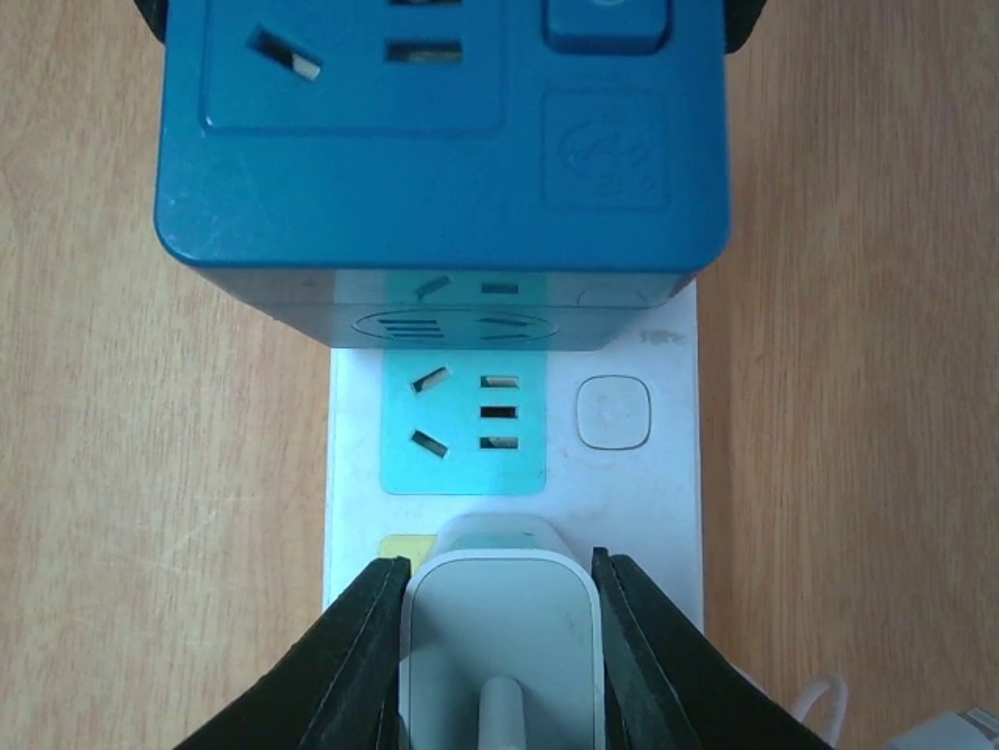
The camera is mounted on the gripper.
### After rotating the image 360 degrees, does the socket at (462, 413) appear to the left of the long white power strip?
Yes.

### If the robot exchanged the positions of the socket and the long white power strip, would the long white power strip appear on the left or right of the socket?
Left.

